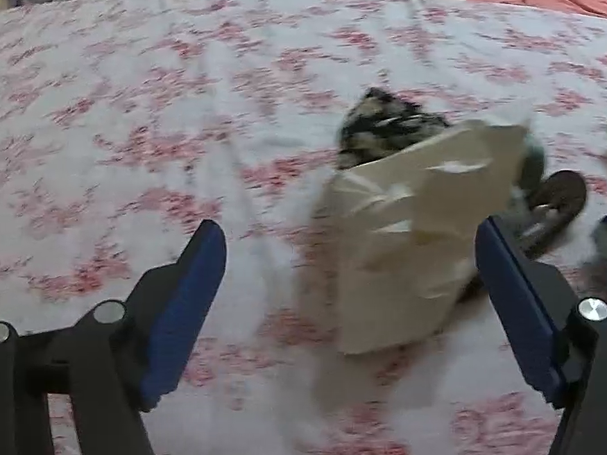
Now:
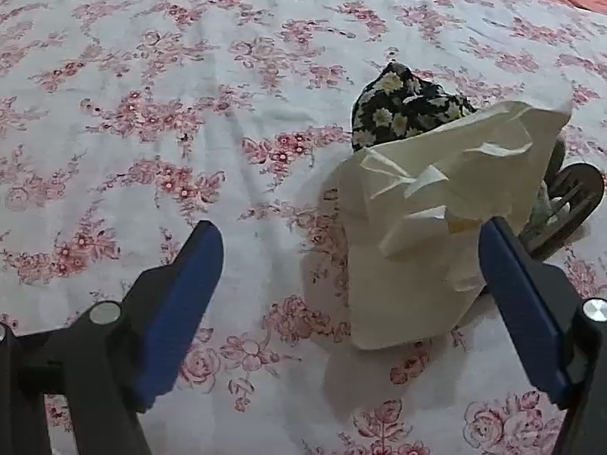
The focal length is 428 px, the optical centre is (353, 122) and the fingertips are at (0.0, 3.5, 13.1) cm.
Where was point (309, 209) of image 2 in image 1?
[301, 228]
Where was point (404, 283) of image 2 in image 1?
[386, 292]
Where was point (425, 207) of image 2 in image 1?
[390, 222]
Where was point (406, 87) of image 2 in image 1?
[386, 109]
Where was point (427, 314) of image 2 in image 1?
[406, 320]
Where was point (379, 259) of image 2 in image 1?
[358, 271]
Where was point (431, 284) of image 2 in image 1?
[405, 292]
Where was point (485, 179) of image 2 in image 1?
[449, 194]
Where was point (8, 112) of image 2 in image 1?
[27, 149]
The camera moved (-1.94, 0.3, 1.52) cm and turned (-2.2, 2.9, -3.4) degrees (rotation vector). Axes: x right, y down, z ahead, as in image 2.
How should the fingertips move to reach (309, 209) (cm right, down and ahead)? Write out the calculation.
Same point in image 1: (301, 228)
Lens distortion: small
Corrected for the turn = (301, 228) rotated by (2.2, -2.9, 3.4) degrees = (274, 208)
Shift in x = 274 - 309 = -35 px
Pixels from centre = 274 - 353 = -79 px
Depth = (focal length * move right - pixels from centre * move ahead) / shift = (428 * (-1.94) - (-79) * 1.52) / (-35) = (-830.32 - (-120.08)) / (-35) = -710.24 / (-35) = 20.3 cm
Right of the camera = (x - centre x) * depth / focal length = (309 - 353) * 20.3 / 428 = -2.1 cm
Down from the camera = (y - centre y) * depth / focal length = (209 - 122) * 20.3 / 428 = 4.1 cm
From the fingertips = (right, down, depth) - fingertips = (-2.1, 4.1, 20.3) - (0.0, 3.5, 13.1) = (-2.1, 0.6, 7.2) cm
Would the fingertips close on that exact spot? no
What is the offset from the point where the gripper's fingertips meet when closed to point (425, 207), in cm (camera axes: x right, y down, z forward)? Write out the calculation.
Same point in image 1: (390, 222)
Lens distortion: small
Corrected for the turn = (390, 222) rotated by (2.2, -2.9, 3.4) degrees = (363, 206)
Shift in x = 363 - 425 = -62 px
Pixels from centre = 363 - 353 = 10 px
Depth = (focal length * move right - pixels from centre * move ahead) / shift = (428 * (-1.94) - 10 * 1.52) / (-62) = (-830.32 - 15.2) / (-62) = -845.52 / (-62) = 13.6 cm
Right of the camera = (x - centre x) * depth / focal length = (425 - 353) * 13.6 / 428 = 2.3 cm
Down from the camera = (y - centre y) * depth / focal length = (207 - 122) * 13.6 / 428 = 2.7 cm
From the fingertips = (right, down, depth) - fingertips = (2.3, 2.7, 13.6) - (0.0, 3.5, 13.1) = (2.3, -0.8, 0.5) cm
Would the fingertips close on that exact spot? maybe
